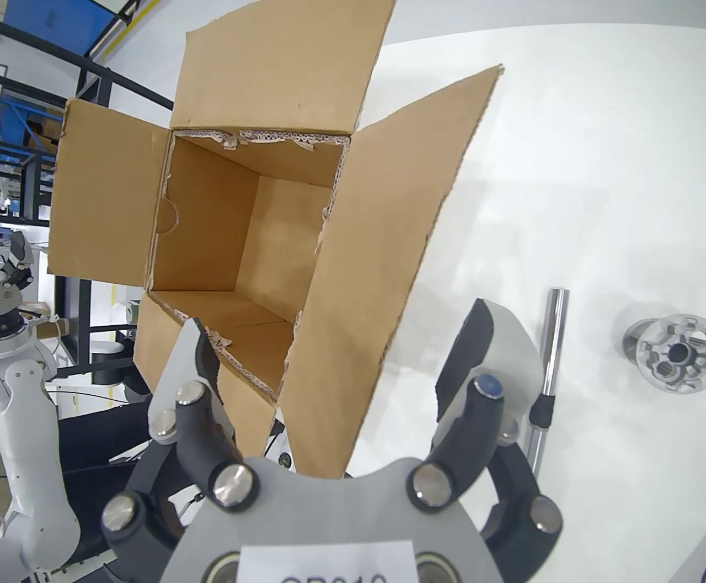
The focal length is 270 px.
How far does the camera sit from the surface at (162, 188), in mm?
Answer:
Measured from the camera, the surface at (162, 188) is 369 millimeters away.
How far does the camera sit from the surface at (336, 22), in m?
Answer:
The surface at (336, 22) lies at roughly 0.203 meters from the camera.
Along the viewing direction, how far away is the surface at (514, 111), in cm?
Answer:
The camera sees the surface at (514, 111) at a depth of 27.1 centimeters.
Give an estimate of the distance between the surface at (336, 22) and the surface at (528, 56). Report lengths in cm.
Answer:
The direct distance between the surface at (336, 22) and the surface at (528, 56) works out to 21.4 centimeters.
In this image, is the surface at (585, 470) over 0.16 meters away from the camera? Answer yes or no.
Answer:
yes
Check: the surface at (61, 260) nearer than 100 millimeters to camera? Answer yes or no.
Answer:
no
